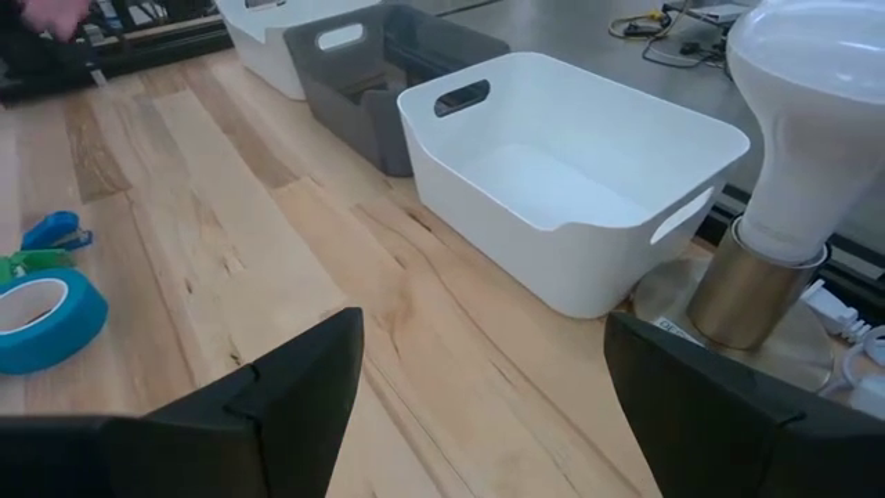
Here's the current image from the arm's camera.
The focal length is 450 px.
- Forward distance along the approach axis, fingertips to the blue tape roll at (x=53, y=306)?
a: 0.056 metres
b: 0.241 metres
c: 0.091 metres
d: 0.148 metres
- d
- From the fingertips, how would one move along the gripper's axes to arrive at the white lamp at (x=806, y=43)?
a: 0.106 metres left; 0.068 metres up; 0.062 metres forward
b: 0.106 metres left; 0.068 metres down; 0.062 metres forward
c: 0.106 metres right; 0.068 metres up; 0.062 metres forward
d: 0.106 metres right; 0.068 metres down; 0.062 metres forward
- c
- How far am I from the white bin at (x=570, y=170), measured at the fingertips?
a: 0.199 metres
b: 0.133 metres
c: 0.299 metres
- c
- Does the blue tape roll at (x=53, y=306) appear on the left or right relative to the tool tip?
a: left
b: right
- a
